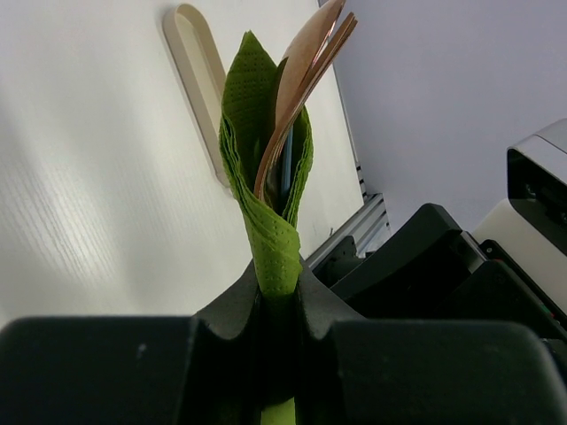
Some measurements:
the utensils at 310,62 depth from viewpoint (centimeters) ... 10
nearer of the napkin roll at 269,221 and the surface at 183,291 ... napkin roll at 269,221
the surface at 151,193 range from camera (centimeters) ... 31
